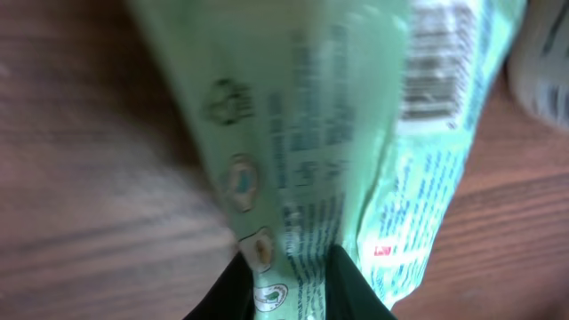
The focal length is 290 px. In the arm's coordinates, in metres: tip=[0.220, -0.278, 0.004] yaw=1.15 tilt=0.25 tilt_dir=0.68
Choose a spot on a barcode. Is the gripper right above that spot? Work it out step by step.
Barcode: pixel (439, 71)
Spot straight below the gripper: (282, 262)
Error right in the picture ≈ 0.047 m
Error up in the picture ≈ 0.058 m
Picture right, in the arm's axes = (cos(yaw), sin(yaw)) = (cos(1.15), sin(1.15)) = (0.408, 0.913)
Picture up, in the arm's axes = (-sin(yaw), cos(yaw)) = (-0.913, 0.408)
Move = error right × picture right + error up × picture up = 0.047 × (0.408, 0.913) + 0.058 × (-0.913, 0.408) = (-0.034, 0.067) m
Goal = tip + move = (0.220, -0.278) + (-0.034, 0.067) = (0.186, -0.211) m
Length of the move = √((-0.034)² + 0.067²) = 0.075 m
Lined up (within 0.02 m)? 0.075 ≥ 0.02, so no
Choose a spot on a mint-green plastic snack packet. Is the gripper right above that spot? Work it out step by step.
Mint-green plastic snack packet: pixel (331, 88)
Spot straight below the gripper: (282, 262)
Error right in the picture ≈ 0.014 m
Error up in the picture ≈ 0.056 m
Picture right, in the arm's axes = (cos(yaw), sin(yaw)) = (cos(1.15), sin(1.15)) = (0.408, 0.913)
Picture up, in the arm's axes = (-sin(yaw), cos(yaw)) = (-0.913, 0.408)
Move = error right × picture right + error up × picture up = 0.014 × (0.408, 0.913) + 0.056 × (-0.913, 0.408) = (-0.045, 0.036) m
Goal = tip + move = (0.220, -0.278) + (-0.045, 0.036) = (0.175, -0.242) m
Length of the move = √((-0.045)² + 0.036²) = 0.058 m
Lined up (within 0.02 m)? 0.058 ≥ 0.02, so no
